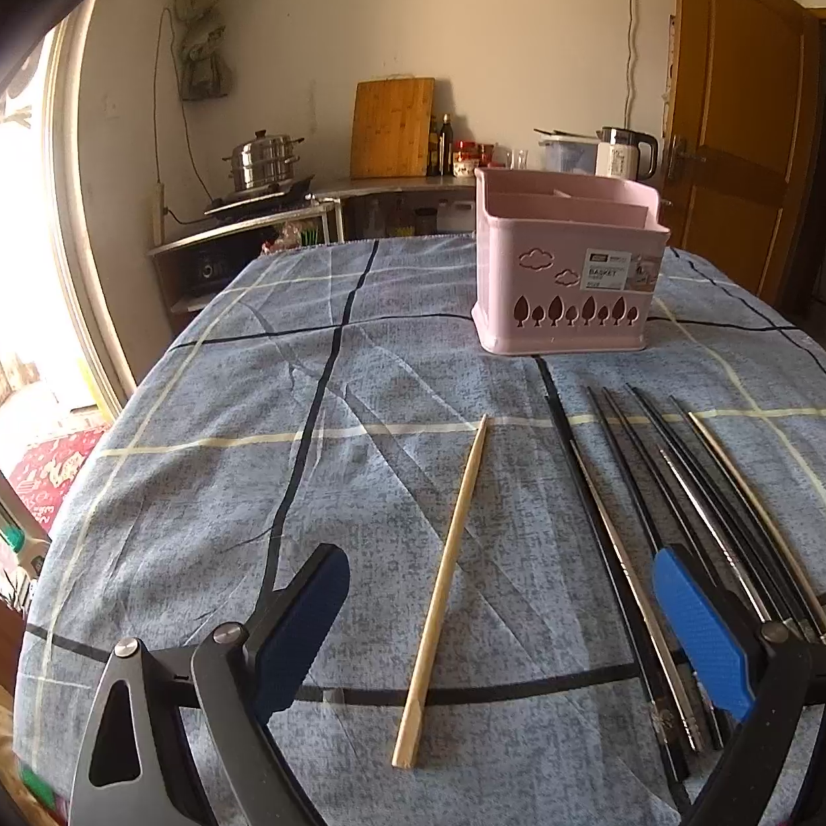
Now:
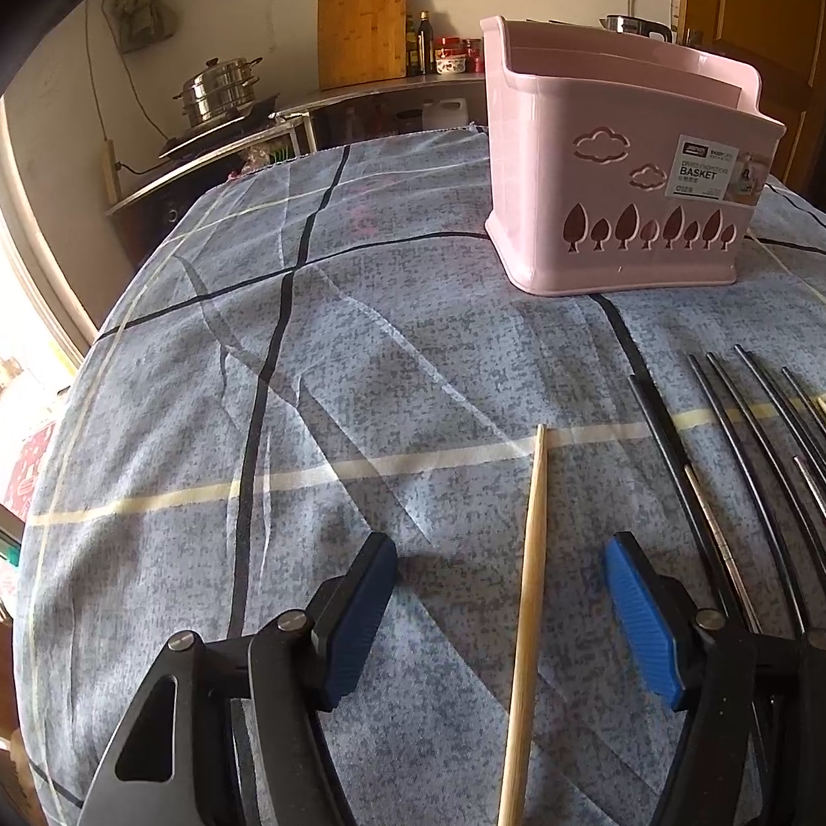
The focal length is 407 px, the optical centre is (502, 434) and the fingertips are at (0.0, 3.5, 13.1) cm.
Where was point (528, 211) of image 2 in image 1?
[493, 300]
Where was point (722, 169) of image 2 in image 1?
[621, 268]
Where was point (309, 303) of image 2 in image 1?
[351, 347]
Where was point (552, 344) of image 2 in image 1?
[499, 378]
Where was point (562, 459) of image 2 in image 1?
[495, 430]
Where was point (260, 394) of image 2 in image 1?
[319, 391]
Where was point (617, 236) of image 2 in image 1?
[550, 317]
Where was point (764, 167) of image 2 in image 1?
[654, 264]
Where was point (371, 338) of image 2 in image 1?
[392, 368]
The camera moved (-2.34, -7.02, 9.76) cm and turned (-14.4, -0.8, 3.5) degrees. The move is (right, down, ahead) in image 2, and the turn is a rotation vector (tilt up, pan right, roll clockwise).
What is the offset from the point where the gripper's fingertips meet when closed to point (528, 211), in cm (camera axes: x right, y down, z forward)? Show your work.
Same point in image 1: (493, 300)
Lens distortion: too large to triangulate
Depth: about 16.6 cm
Right of the camera: about 1.2 cm
Down from the camera: about -10.2 cm
From the fingertips = (right, down, depth) - fingertips = (1.2, -10.2, 16.6) - (0.0, 3.5, 13.1) = (1.2, -13.7, 3.5) cm
Would the fingertips close on that exact spot? no
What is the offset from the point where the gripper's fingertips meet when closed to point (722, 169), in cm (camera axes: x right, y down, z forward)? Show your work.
Same point in image 1: (621, 268)
Lens distortion: too large to triangulate
Depth: about 14.7 cm
Right of the camera: about 10.9 cm
Down from the camera: about -13.1 cm
From the fingertips = (right, down, depth) - fingertips = (10.9, -13.1, 14.7) - (0.0, 3.5, 13.1) = (10.9, -16.6, 1.6) cm
Would the fingertips close on that exact spot? no
